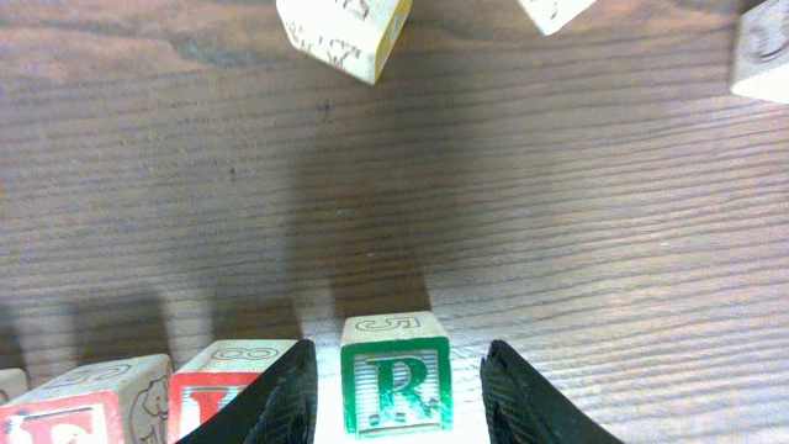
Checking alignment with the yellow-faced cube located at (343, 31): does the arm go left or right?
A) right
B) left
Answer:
B
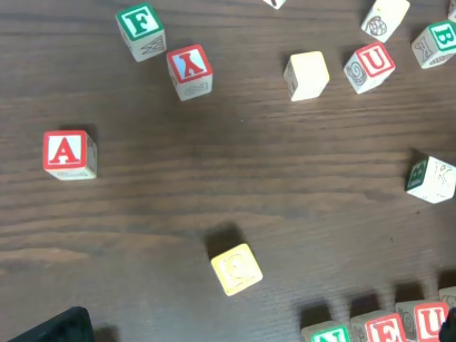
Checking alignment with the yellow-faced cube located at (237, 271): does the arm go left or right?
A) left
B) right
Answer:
A
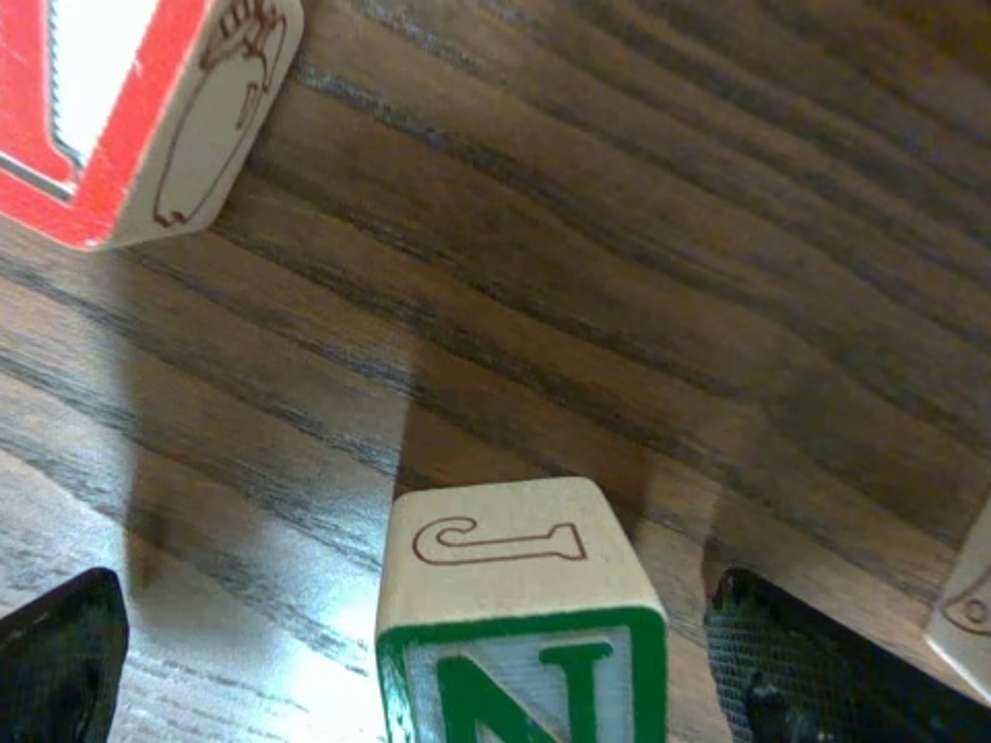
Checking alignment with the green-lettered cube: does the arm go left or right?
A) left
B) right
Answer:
B
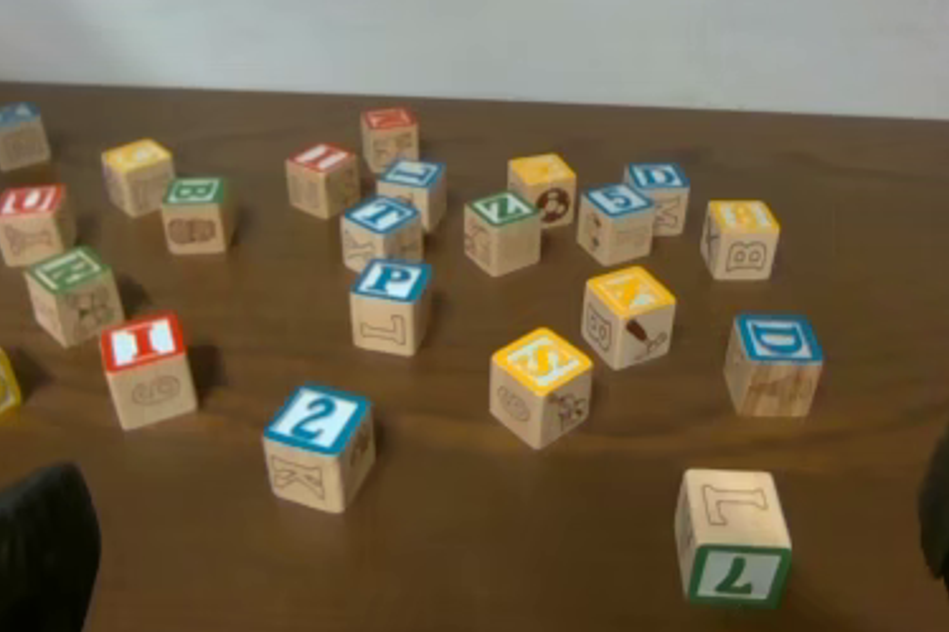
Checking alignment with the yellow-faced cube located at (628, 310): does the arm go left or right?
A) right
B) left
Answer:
A
